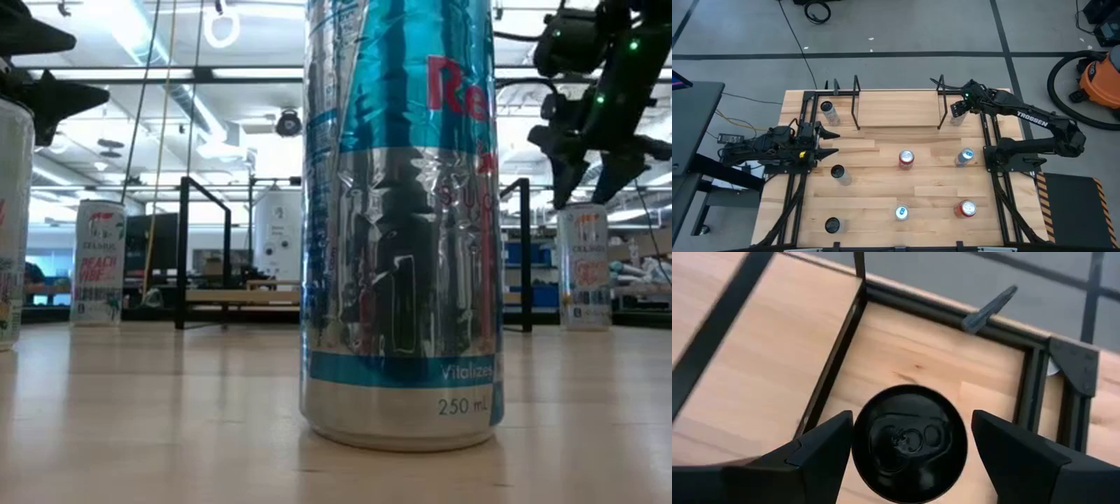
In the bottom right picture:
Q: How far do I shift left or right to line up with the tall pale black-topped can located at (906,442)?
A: left 0.5 cm
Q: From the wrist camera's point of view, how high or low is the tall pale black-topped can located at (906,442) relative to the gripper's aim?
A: down 0.6 cm
